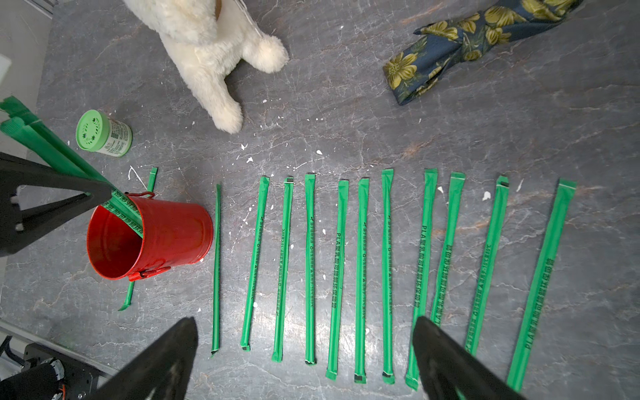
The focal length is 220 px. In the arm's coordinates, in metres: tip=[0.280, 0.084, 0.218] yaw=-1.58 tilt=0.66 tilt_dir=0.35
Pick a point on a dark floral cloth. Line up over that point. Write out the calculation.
Dark floral cloth: pixel (452, 42)
Where the gripper would land: (351, 266)
Offset right in the image ≈ 0.122 m
Offset up in the image ≈ 0.239 m
Image right, in the arm's axes = (cos(yaw), sin(yaw)) = (cos(-1.58), sin(-1.58)) = (-0.009, -1.000)
Image up, in the arm's axes = (-sin(yaw), cos(yaw)) = (1.000, -0.009)
Move = offset right × image right + offset up × image up = 0.122 × (-0.009, -1.000) + 0.239 × (1.000, -0.009) = (0.238, -0.124) m
Target = tip + move = (0.280, 0.084) + (0.238, -0.124) = (0.518, -0.040) m
Length of the move = √(0.238² + (-0.124)²) = 0.268 m
Lined up before moving (within 0.02 m)? 0.268 ≥ 0.02, so no
